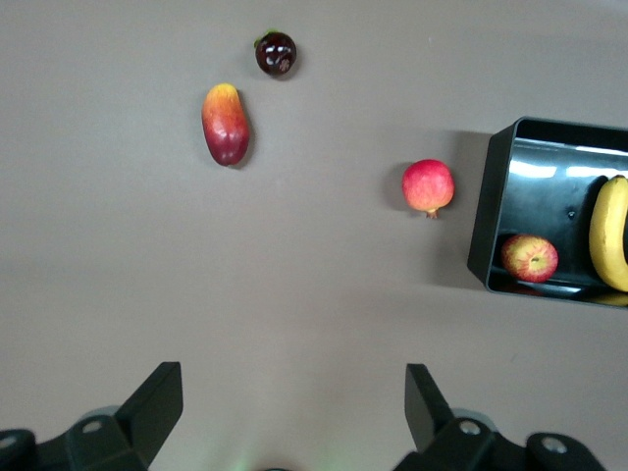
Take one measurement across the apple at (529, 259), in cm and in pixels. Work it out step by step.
True size ~ 6.9 cm
Edge pixels: (525, 281), (534, 236)
Size in the image = sqrt((534 - 525)**2 + (281 - 236)**2) = 46 px
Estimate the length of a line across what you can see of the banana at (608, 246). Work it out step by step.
True size ~ 16.5 cm
Edge pixels: (608, 180), (608, 286)
Size in the image = 286 - 180 = 106 px
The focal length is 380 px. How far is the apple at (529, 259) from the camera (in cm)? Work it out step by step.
Distance from the camera = focal length * true size / size in the image = 380 * 6.9 / 46 = 57.0 cm
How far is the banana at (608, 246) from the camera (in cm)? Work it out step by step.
Distance from the camera = focal length * true size / size in the image = 380 * 16.5 / 106 = 59.2 cm
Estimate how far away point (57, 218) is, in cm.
64.0
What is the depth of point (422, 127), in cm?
59.9
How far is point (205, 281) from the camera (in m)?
0.65
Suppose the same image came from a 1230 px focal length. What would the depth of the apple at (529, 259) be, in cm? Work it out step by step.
Distance from the camera = focal length * true size / size in the image = 1230 * 6.9 / 46 = 184.5 cm
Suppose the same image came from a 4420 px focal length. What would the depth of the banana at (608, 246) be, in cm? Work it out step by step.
Distance from the camera = focal length * true size / size in the image = 4420 * 16.5 / 106 = 688.0 cm
